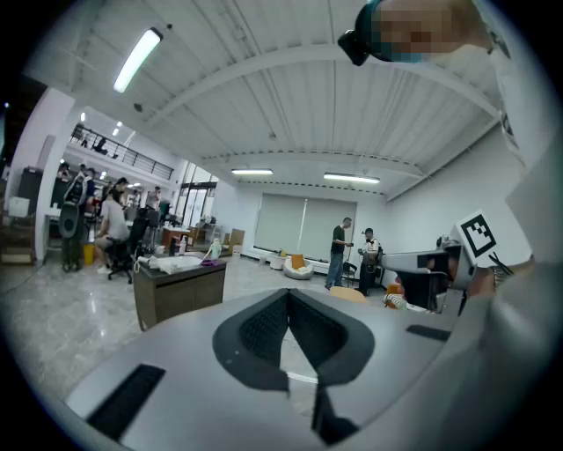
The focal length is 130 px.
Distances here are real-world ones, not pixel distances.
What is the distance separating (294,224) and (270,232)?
36.94 inches

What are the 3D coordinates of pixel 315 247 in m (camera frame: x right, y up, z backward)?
(1.076, -0.771, -4.495)

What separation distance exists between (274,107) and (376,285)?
192.30 inches

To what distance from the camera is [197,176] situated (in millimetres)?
5295

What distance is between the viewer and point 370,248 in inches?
104.79

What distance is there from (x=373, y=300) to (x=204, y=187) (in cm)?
701.7

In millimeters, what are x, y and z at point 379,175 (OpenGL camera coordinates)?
(2326, 1198, -2742)

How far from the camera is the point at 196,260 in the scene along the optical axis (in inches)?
47.82

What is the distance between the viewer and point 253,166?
12.008 feet

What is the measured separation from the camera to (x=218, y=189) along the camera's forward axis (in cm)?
547.0

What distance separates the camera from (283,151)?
2.667m

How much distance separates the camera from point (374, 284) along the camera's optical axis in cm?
330.4

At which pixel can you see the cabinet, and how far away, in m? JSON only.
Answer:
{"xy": [180, 291], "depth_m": 0.800}

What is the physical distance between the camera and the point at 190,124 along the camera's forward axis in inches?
75.70

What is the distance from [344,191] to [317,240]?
1.929 meters

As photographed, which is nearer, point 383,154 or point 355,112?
point 355,112

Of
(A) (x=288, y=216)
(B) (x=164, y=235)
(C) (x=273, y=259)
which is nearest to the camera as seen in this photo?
(B) (x=164, y=235)

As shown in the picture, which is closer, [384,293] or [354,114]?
[354,114]
